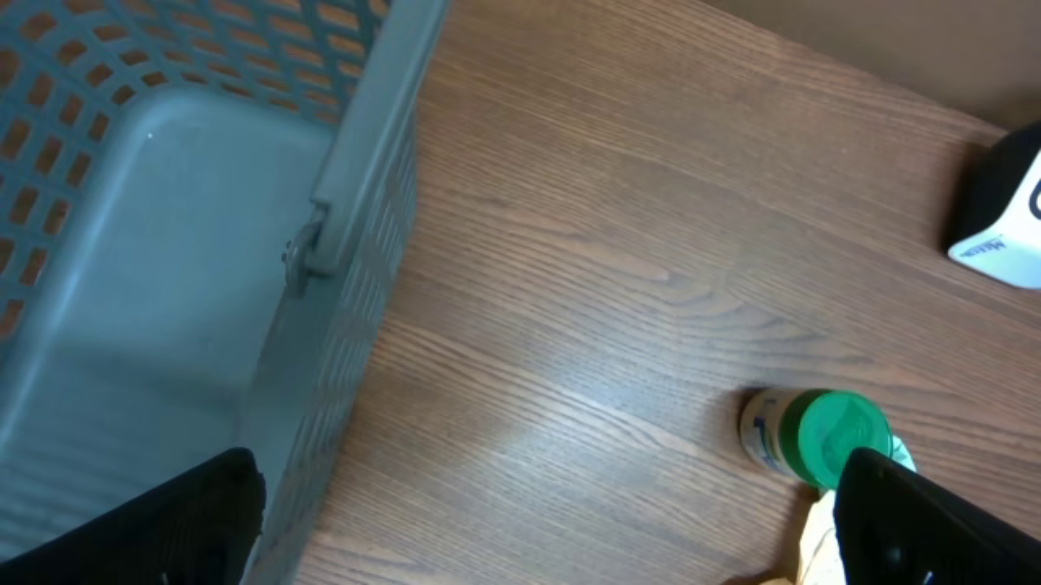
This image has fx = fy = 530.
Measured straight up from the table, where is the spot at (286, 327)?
about 27.0 cm
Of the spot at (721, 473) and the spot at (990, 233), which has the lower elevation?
the spot at (721, 473)
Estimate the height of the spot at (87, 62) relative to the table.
about 8.8 cm
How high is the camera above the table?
about 42.4 cm
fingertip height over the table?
about 32.4 cm
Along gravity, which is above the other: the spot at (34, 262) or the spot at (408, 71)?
the spot at (408, 71)
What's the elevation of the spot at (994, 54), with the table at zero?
about 6.0 cm
